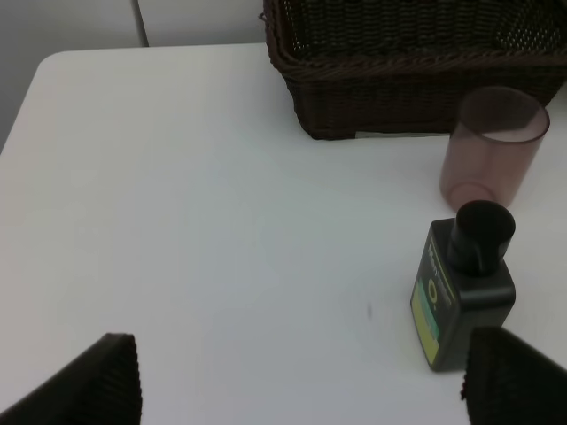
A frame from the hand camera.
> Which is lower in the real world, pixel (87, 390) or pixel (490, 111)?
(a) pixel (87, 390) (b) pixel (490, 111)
(b) pixel (490, 111)
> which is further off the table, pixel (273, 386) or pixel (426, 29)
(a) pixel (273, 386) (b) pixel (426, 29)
(b) pixel (426, 29)
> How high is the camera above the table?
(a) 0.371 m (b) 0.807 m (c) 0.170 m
(a) 0.371 m
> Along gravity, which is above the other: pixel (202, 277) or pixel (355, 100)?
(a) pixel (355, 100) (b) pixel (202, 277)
(a) pixel (355, 100)
